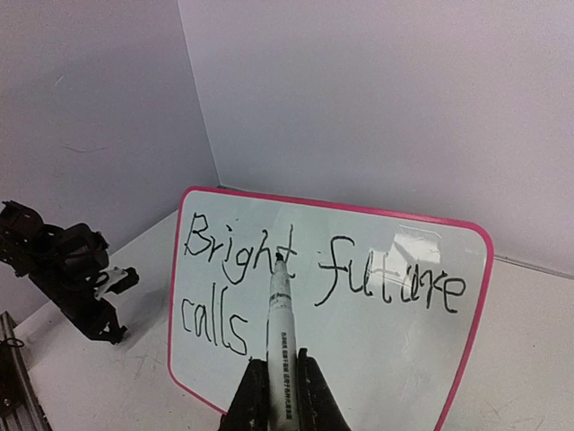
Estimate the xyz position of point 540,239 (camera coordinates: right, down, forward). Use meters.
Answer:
(0.498, 0.047, 0.446)

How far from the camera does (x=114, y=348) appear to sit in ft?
1.51

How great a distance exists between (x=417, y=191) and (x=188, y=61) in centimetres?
71.7

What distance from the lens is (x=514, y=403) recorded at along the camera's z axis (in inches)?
10.64

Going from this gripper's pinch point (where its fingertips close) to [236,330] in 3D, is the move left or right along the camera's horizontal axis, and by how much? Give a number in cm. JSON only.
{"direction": "left", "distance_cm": 5.1}

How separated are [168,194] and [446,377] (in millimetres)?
831

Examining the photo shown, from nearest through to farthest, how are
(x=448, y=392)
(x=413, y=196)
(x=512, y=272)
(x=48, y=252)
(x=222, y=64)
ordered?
(x=448, y=392) → (x=48, y=252) → (x=512, y=272) → (x=413, y=196) → (x=222, y=64)

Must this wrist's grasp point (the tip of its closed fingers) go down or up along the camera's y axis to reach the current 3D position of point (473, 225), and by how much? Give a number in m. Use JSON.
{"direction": "up", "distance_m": 0.043}

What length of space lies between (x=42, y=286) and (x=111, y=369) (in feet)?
0.62

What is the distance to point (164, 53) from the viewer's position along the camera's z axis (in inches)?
29.02

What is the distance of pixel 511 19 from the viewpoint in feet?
1.00

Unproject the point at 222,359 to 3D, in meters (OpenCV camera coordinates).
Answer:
(-0.067, 0.169, 0.330)

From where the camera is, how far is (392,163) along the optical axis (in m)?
0.59

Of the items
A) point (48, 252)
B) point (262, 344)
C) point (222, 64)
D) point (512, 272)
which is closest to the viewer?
point (262, 344)

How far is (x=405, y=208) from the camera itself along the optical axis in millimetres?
623

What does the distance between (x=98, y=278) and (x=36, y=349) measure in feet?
0.98

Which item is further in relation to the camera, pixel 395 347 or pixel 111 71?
pixel 111 71

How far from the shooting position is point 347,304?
0.26m

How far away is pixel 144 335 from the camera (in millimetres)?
485

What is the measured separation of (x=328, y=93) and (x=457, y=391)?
0.57m

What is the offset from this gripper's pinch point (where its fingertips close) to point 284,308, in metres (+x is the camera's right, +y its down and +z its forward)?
(-0.001, -0.019, 0.009)

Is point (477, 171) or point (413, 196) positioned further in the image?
point (413, 196)

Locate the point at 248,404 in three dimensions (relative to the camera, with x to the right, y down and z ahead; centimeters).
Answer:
(-0.7, 4.5, 6.4)

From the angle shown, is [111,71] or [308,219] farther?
[111,71]

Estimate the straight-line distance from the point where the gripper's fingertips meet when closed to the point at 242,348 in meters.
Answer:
0.24

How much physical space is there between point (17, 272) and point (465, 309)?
502mm

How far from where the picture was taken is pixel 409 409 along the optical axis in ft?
0.73
